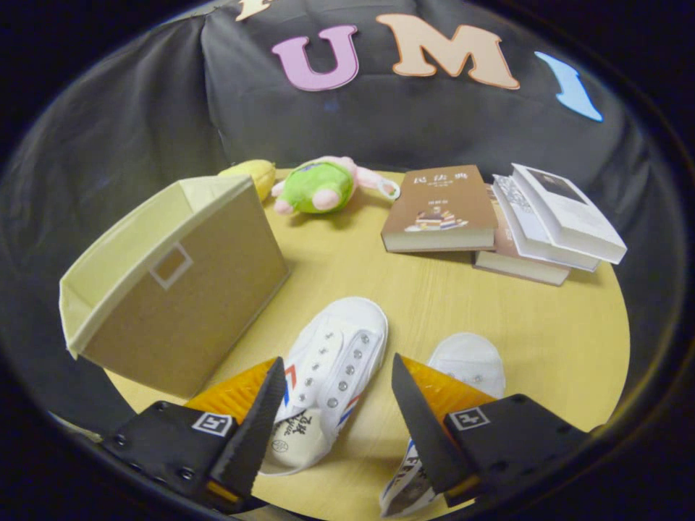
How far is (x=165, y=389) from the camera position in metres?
0.168

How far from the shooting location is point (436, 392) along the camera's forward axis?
9.1cm

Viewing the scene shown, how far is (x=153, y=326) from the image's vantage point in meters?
0.158

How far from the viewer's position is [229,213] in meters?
0.224

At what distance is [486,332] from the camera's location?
0.792 feet

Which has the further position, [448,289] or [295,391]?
[448,289]

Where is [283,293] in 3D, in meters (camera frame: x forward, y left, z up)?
(0.332, 0.093, -0.054)

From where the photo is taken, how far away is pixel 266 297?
1.045 ft

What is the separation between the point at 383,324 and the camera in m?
0.230

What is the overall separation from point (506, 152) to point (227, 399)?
0.794 m

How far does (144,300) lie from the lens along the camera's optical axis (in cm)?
14.6

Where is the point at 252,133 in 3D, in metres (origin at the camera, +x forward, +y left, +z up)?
(0.733, 0.357, 0.562)

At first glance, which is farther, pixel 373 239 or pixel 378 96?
pixel 378 96

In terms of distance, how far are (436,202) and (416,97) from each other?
1.448 feet

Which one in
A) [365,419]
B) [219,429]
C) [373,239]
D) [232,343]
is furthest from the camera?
[373,239]

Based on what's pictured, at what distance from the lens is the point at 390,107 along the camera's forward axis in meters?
0.553

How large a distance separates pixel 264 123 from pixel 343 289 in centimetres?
77.9

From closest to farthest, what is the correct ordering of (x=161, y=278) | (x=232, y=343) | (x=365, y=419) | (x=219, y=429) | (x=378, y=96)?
(x=219, y=429) → (x=161, y=278) → (x=365, y=419) → (x=232, y=343) → (x=378, y=96)

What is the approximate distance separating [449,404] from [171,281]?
232mm

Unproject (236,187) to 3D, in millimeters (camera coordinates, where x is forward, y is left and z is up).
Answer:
(224, 118, 90)

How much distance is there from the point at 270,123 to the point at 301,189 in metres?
0.553

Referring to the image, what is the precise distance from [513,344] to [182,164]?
111.1 centimetres

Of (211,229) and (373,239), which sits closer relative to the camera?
(211,229)
